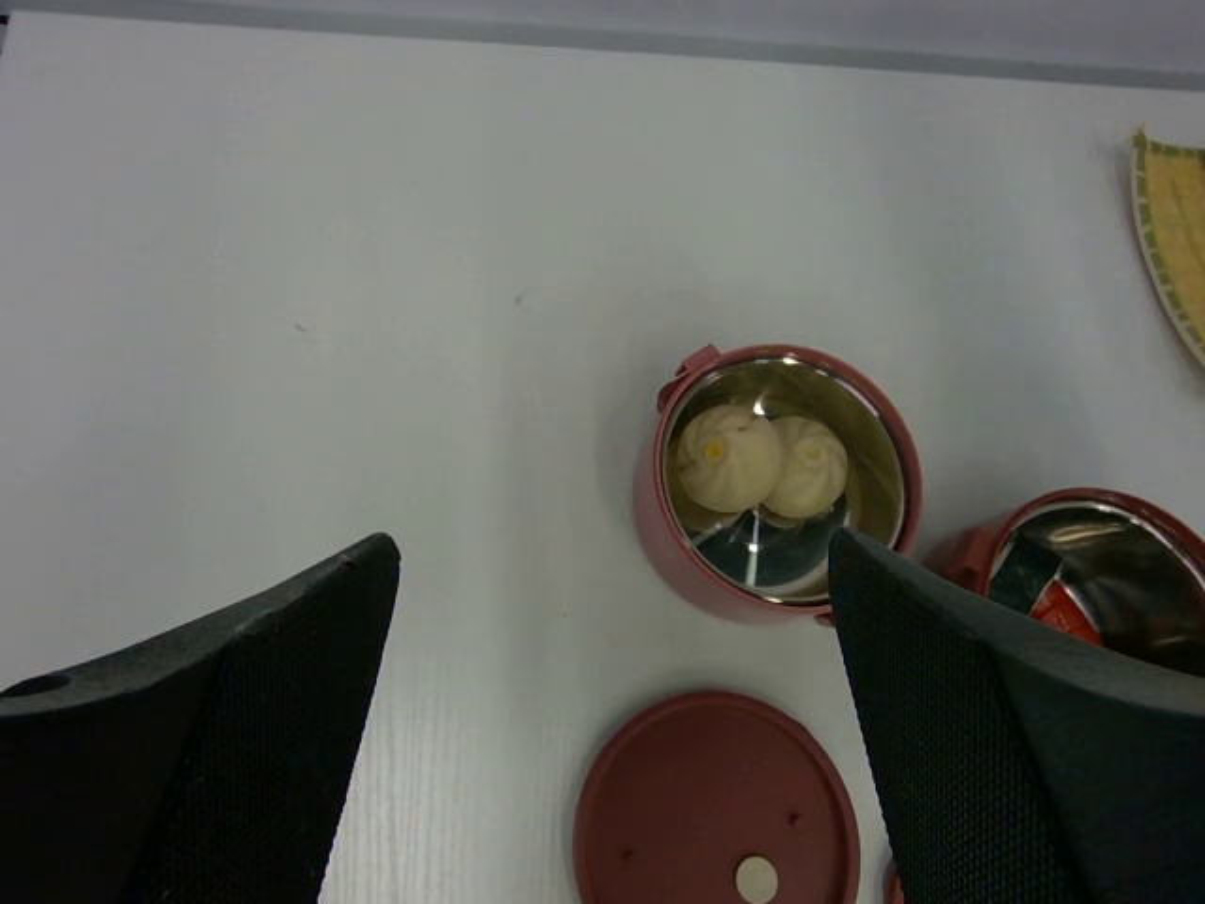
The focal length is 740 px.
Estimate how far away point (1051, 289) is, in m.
0.516
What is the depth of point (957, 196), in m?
0.531
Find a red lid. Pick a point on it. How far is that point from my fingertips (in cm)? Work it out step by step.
Where the fingertips would meet: pixel (604, 546), depth: about 14.9 cm
Red lid: pixel (712, 786), depth: about 38.1 cm
Forward = object depth - fingertip depth = 38.1 - 14.9 = 23.2 cm
Right of the fingertips: about 5.4 cm
Down from the fingertips: about 15.4 cm
Straight-line distance = sqrt(forward^2 + right^2 + down^2) = sqrt(23.2^2 + 5.4^2 + 15.4^2) = 28.4 cm
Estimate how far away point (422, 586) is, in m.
0.399
